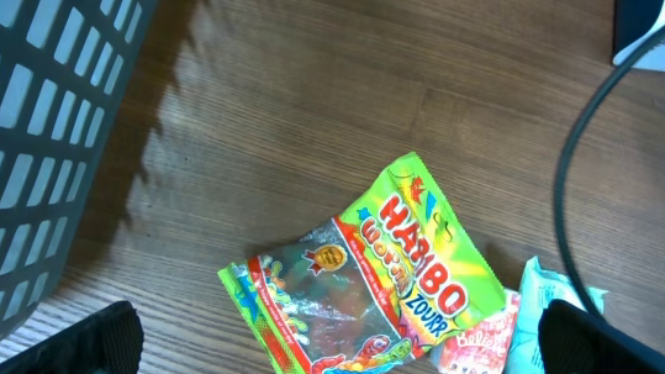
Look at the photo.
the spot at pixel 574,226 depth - 0.343 m.
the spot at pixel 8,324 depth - 0.235 m.
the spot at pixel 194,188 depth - 0.315 m.
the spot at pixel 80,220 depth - 0.306 m.
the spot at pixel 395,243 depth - 0.291 m.
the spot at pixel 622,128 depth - 0.351 m.
